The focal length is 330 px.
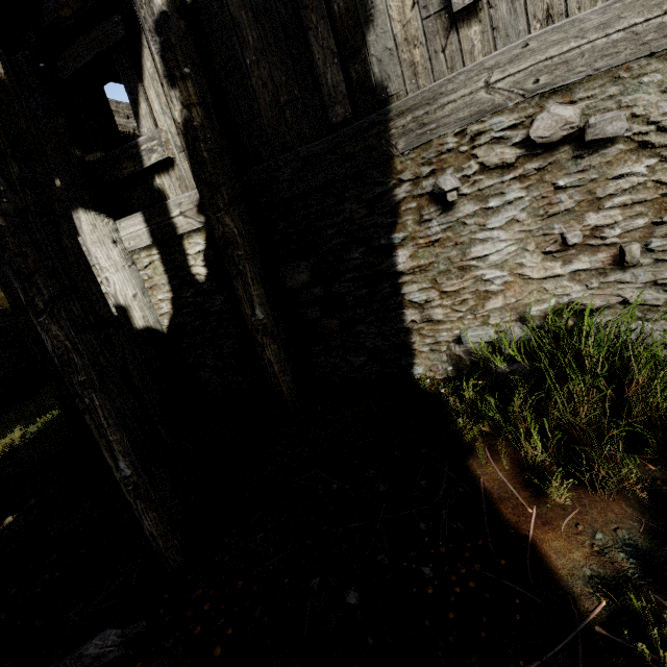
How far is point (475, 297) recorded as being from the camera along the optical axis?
3.43 meters

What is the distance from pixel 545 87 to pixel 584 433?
268 centimetres

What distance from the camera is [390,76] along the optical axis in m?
2.97

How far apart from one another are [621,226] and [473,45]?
6.38ft

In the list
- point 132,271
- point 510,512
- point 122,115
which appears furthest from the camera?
point 122,115

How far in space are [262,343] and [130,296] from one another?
2140 mm

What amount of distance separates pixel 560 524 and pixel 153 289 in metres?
5.15

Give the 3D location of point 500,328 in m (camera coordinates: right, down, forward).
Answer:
(1.73, -0.05, 3.44)

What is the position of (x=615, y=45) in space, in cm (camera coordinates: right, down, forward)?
(206, -211, 244)

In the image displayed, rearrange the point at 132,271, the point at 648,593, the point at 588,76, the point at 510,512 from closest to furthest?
the point at 648,593 → the point at 510,512 → the point at 588,76 → the point at 132,271

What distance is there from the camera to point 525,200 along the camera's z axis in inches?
118

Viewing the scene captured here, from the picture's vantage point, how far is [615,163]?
106 inches

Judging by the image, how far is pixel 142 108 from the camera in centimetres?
386

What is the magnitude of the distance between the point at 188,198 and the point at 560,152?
3888 millimetres

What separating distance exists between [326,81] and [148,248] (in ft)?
10.2

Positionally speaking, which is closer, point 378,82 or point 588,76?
point 588,76

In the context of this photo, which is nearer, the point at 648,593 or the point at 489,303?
the point at 648,593

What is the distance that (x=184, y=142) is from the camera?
3.53 m

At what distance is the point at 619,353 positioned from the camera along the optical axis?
2.66m

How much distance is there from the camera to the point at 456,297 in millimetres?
3488

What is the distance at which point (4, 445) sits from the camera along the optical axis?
7.93 meters

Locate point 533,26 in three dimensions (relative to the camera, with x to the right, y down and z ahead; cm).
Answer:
(154, -237, 258)
